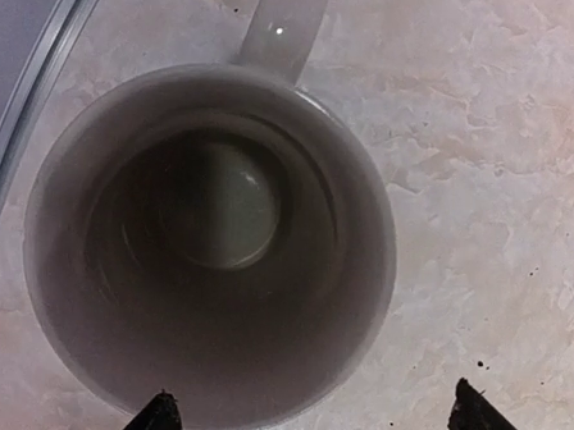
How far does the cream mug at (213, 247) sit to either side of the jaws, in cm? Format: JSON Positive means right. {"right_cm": -5.2}
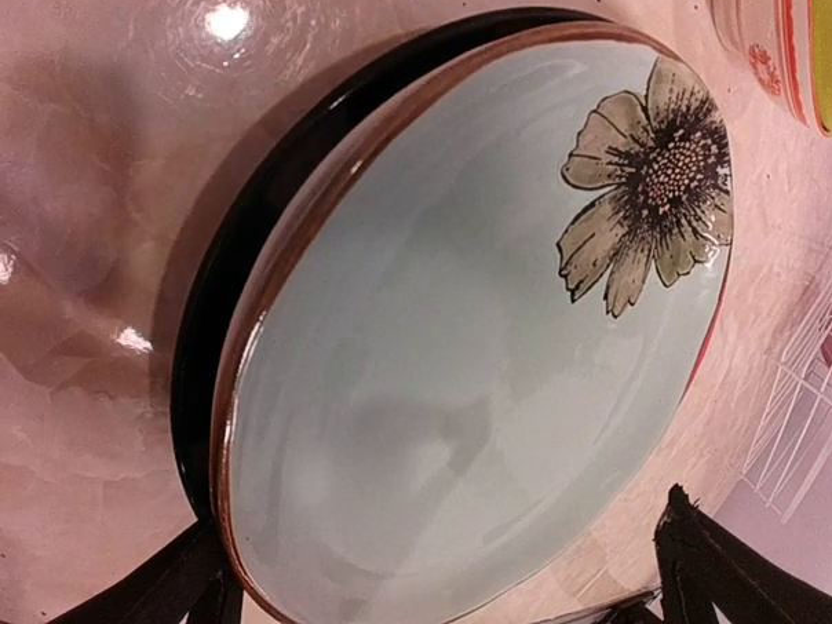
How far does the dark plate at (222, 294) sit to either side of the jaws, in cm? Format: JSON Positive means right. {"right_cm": -4.3}
